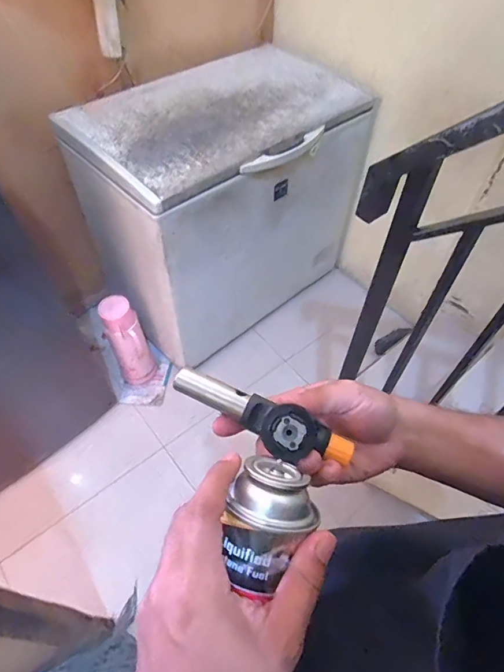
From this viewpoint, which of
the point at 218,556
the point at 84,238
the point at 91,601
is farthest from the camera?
the point at 84,238

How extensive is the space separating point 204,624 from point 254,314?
4.824 feet

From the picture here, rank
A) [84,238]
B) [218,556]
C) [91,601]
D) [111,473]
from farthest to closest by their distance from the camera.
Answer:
[84,238] > [111,473] > [91,601] > [218,556]

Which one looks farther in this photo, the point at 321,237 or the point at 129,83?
the point at 321,237

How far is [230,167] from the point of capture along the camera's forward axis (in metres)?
1.118

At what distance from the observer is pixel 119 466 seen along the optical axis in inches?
58.57

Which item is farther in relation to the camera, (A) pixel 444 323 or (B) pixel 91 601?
(A) pixel 444 323

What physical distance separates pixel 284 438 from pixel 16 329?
1.476m

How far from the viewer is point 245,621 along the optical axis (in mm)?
217

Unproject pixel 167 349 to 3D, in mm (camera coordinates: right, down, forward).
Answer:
(-320, 53, 1592)

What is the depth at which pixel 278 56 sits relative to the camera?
1.394 m

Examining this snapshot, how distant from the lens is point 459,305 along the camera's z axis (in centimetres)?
153.0

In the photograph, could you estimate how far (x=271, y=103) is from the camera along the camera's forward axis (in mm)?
1285

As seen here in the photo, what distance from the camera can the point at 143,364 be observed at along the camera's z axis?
1.530 meters

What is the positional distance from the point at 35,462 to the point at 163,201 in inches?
41.26

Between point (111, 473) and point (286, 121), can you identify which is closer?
point (286, 121)

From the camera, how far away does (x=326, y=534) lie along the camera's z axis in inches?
9.78

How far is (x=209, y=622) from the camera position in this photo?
211 mm

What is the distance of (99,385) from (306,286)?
910 millimetres

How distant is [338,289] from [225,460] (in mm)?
1650

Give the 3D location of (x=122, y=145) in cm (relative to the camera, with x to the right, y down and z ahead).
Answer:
(-34.6, -50.9, 111.6)

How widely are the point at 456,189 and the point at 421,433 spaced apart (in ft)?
4.088

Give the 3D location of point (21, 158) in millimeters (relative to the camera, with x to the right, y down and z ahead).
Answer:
(-784, -606, 1425)
